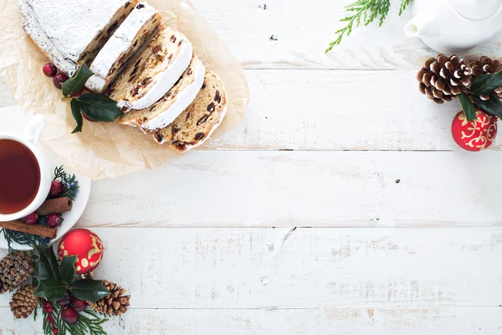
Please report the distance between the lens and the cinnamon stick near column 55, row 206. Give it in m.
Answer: 0.993 m
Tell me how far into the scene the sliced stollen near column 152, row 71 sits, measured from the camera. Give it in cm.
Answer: 95.3 cm
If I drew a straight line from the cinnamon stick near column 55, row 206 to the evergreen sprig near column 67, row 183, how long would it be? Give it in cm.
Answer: 3.5 cm
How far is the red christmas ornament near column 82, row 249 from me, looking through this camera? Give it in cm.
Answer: 100.6 cm
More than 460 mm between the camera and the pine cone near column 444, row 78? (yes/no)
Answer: Yes
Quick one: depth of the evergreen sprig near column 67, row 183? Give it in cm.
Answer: 101.3 cm
